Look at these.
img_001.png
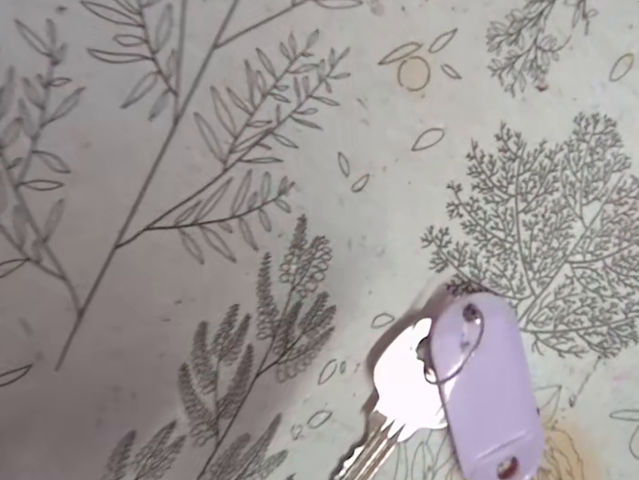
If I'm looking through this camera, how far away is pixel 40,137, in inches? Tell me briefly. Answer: Pixel 40,137 has a depth from the camera of 5 in.
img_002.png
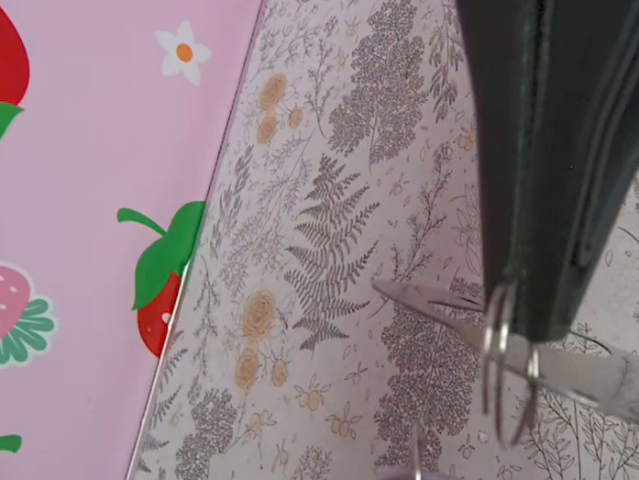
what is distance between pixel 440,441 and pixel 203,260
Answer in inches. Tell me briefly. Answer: Taking depth into account, pixel 440,441 and pixel 203,260 are 12 in apart.
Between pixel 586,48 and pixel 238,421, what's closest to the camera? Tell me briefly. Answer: Depth-wise, of pixel 586,48 and pixel 238,421, the nearer is pixel 586,48.
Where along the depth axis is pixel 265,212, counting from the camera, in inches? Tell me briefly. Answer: From where the picture was taken, pixel 265,212 is about 23 in away.
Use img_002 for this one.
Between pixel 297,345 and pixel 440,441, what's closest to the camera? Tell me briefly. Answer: Looking at pixel 297,345 and pixel 440,441, what sits nearer the lens is pixel 440,441.
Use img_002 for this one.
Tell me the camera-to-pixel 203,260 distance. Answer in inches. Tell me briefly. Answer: Seen from the camera, pixel 203,260 lies at a depth of 24 in.
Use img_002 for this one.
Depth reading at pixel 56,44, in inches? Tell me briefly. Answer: In camera coordinates, pixel 56,44 has a depth of 23 in.
